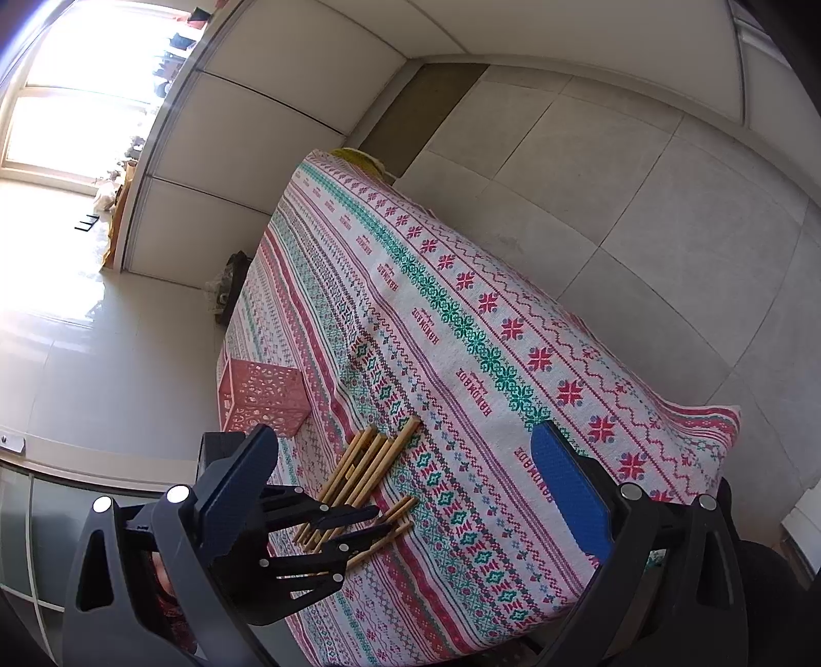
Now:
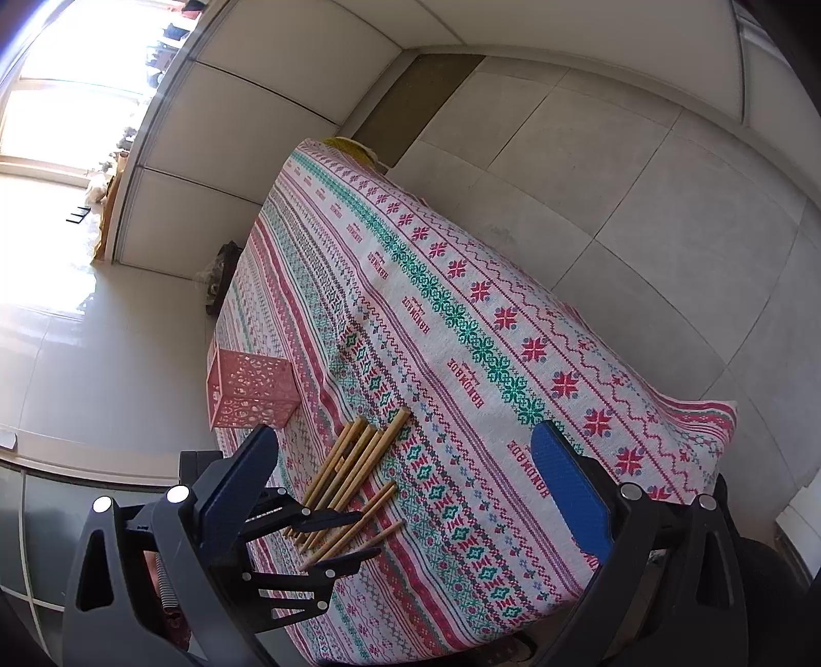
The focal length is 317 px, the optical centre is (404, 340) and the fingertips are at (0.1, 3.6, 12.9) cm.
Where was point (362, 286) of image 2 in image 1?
[372, 297]
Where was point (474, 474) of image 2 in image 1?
[482, 480]
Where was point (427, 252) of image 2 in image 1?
[436, 264]
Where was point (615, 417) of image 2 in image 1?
[618, 424]
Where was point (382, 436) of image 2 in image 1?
[392, 444]
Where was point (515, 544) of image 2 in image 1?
[522, 548]
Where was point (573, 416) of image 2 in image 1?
[578, 423]
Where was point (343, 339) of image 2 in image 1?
[354, 349]
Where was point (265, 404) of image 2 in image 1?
[276, 413]
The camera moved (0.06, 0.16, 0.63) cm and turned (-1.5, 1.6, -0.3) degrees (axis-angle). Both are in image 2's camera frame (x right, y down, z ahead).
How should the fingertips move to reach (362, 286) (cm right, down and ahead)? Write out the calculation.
In image 1: (372, 297)
Lens distortion: small
With the camera's turn undone = (372, 297) rotated by (1.5, -1.6, 0.3) degrees = (363, 288)
Disparity in y = 288 − 286 = 2 px, too small to triangulate
Depth ≈ 29.3 cm
Right of the camera = (x − centre x) × depth ÷ focal length = (362 − 404) × 29.3 ÷ 317 = -3.9 cm
Down from the camera = (y − centre y) × depth ÷ focal length = (286 − 340) × 29.3 ÷ 317 = -5.0 cm
From the fingertips = (right, down, depth) − fingertips = (-3.9, -5.0, 29.3) − (0.1, 3.6, 12.9) = (-4.0, -8.6, 16.4) cm
Would the fingertips close on that exact spot? no
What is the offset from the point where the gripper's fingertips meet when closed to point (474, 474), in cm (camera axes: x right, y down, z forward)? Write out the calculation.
In image 1: (482, 480)
Lens distortion: small
With the camera's turn undone = (482, 480) rotated by (1.5, -1.6, 0.3) degrees = (471, 470)
Disparity in y = 470 − 474 = -4 px, too small to triangulate
Depth ≈ 19.0 cm
Right of the camera ≈ 4.5 cm
Down from the camera ≈ 8.8 cm
From the fingertips = (right, down, depth) − fingertips = (4.5, 8.8, 19.0) − (0.1, 3.6, 12.9) = (4.4, 5.2, 6.1) cm
Would the fingertips close on that exact spot? no
